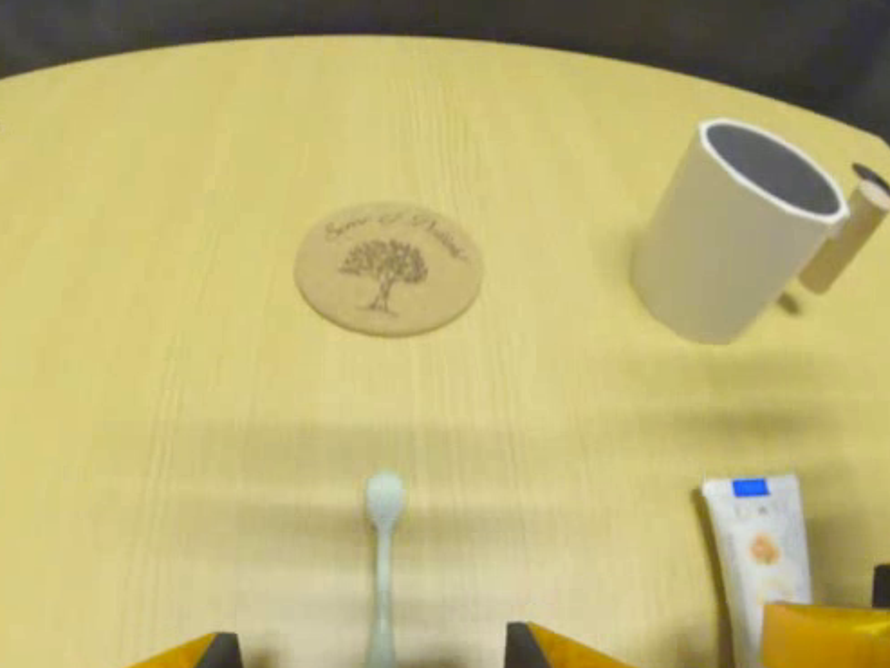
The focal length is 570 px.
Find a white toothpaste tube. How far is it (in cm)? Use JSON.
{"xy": [753, 502], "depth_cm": 19.7}
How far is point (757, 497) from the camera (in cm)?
19.8
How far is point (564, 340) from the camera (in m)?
0.263
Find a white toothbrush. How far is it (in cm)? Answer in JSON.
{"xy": [385, 490], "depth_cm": 21.5}
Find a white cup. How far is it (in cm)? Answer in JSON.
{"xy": [753, 204], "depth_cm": 19.5}
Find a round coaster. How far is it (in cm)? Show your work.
Pixel: (385, 268)
Endpoints: (295, 269), (481, 269)
Size in the image = 481 − 295 = 186 px
Actual size ≈ 9.4 cm
Distance = focal length × actual size / size in the image = 570 × 9.4 / 186 = 28.8 cm
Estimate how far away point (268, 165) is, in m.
0.339
